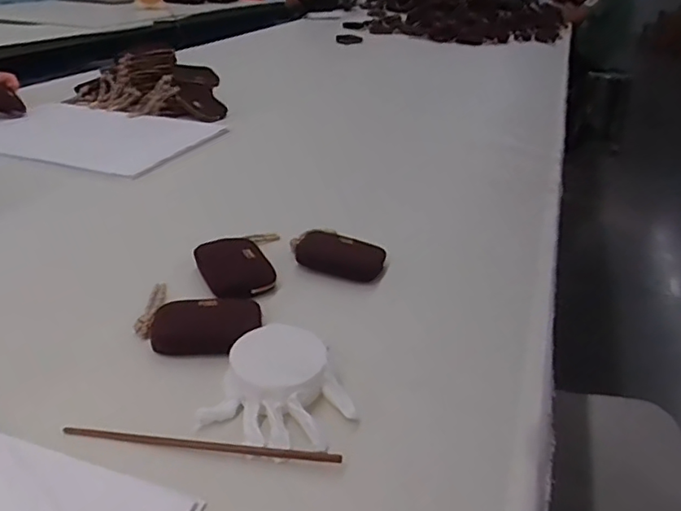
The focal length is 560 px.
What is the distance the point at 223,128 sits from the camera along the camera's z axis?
130.4 centimetres

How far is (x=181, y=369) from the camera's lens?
0.57m

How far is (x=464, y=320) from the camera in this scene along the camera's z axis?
64.2cm

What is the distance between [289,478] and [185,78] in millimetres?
1250

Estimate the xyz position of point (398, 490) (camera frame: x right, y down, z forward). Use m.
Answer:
(0.048, 0.196, 0.470)

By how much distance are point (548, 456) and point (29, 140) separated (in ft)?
3.98

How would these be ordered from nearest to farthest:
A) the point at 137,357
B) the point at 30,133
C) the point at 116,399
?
the point at 116,399 < the point at 137,357 < the point at 30,133

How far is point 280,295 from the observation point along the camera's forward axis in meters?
0.72

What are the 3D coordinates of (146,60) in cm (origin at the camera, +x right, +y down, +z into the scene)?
(-51.8, -52.1, 150.7)

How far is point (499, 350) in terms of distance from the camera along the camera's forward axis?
60.7 centimetres

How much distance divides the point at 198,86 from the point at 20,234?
74.8 centimetres

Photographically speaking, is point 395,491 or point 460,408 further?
point 460,408

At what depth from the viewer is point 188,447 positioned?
0.49 metres

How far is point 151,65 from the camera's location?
59.61 inches

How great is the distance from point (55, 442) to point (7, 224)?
1.654 ft

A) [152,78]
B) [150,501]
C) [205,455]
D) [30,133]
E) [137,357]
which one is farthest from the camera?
[152,78]

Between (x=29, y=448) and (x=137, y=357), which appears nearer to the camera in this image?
(x=29, y=448)

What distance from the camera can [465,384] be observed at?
1.844 feet

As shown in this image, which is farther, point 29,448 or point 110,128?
point 110,128

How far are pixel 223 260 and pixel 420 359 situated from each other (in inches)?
11.36

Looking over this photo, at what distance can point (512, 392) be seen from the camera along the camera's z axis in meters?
0.57

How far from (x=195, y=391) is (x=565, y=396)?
65.7cm

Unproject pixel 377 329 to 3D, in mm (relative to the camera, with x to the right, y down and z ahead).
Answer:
(44, 90, 684)
